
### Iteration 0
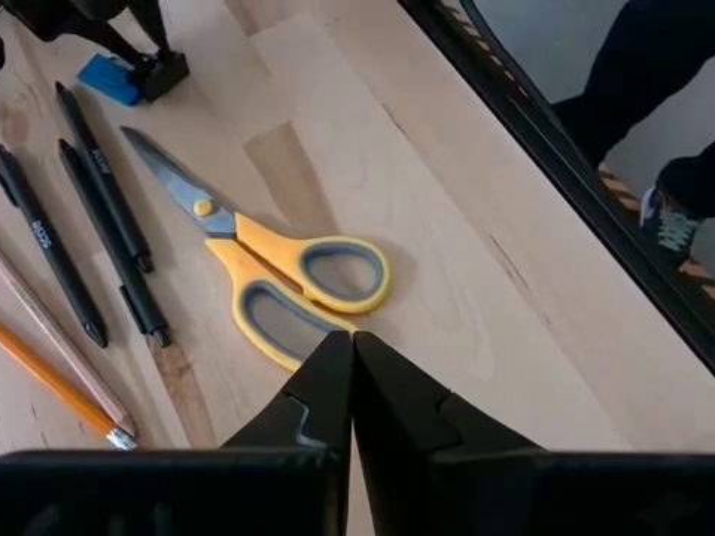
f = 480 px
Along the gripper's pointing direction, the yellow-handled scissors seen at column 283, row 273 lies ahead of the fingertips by one hundred thirty-five millimetres.

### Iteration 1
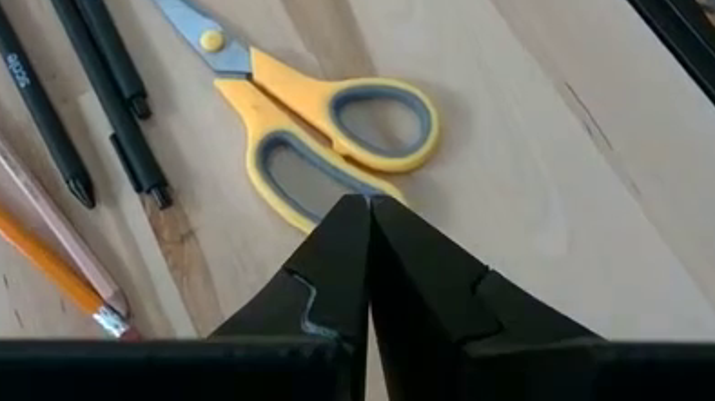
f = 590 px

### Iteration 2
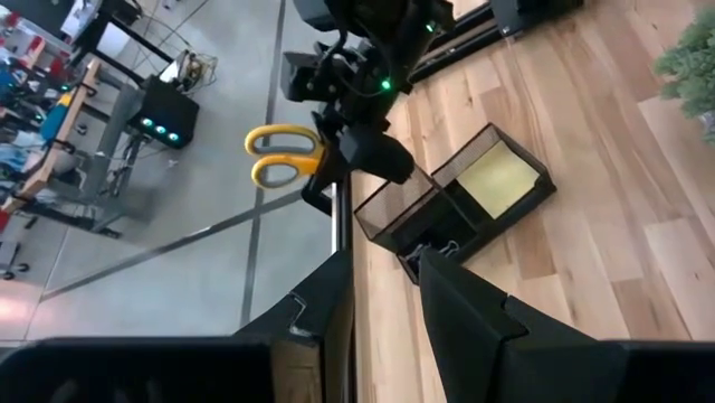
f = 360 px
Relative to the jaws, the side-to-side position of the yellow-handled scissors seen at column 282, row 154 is ninety-three millimetres to the left.

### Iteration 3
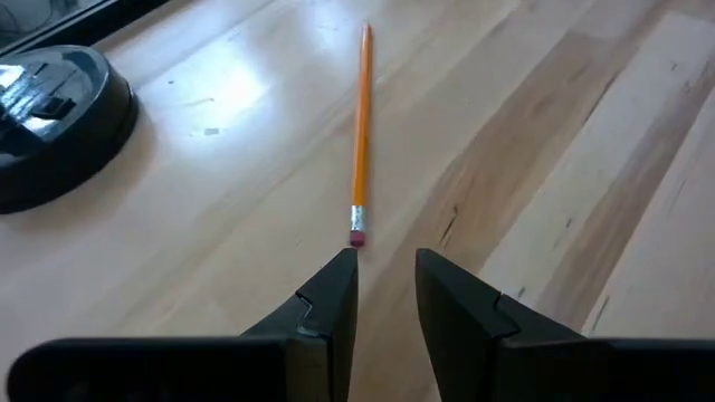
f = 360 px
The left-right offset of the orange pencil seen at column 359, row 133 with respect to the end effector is ten millimetres to the left.
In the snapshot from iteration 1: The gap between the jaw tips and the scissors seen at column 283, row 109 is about one hundred forty-nine millimetres.
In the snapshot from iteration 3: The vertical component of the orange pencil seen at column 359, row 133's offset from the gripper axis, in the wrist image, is twenty-two millimetres up.
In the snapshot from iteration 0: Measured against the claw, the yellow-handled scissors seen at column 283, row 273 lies left.
